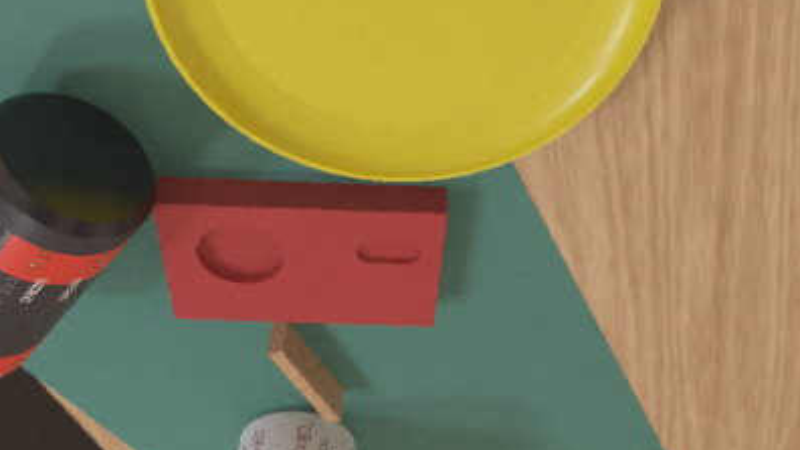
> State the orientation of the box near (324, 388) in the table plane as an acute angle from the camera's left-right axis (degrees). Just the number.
68
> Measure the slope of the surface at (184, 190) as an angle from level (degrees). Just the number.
90
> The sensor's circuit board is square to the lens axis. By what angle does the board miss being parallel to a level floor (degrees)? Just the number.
46
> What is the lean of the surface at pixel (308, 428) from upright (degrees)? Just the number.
0
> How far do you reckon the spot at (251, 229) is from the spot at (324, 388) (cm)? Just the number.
12
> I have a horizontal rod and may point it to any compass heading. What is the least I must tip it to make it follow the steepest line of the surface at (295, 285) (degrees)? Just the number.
0
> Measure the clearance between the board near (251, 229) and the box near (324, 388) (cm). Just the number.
2
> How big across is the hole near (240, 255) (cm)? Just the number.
4
